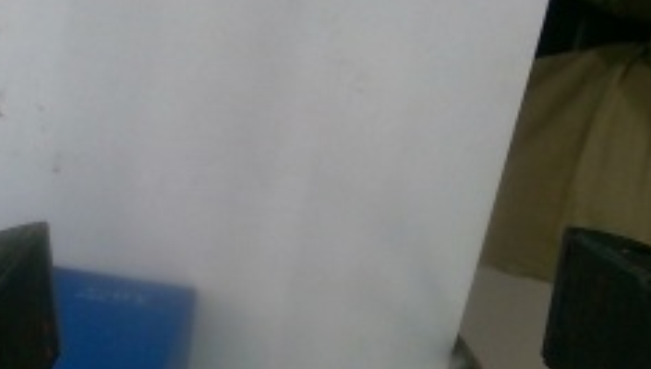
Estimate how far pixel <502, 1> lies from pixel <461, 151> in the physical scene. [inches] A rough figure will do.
3 inches.

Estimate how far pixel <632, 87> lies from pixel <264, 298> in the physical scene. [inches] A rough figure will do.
11 inches.

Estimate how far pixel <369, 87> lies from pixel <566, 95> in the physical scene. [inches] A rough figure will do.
8 inches.

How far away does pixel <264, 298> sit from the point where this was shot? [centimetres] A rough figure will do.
31 centimetres.

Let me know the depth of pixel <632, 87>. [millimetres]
430 millimetres.

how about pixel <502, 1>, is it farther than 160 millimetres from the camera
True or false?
True.

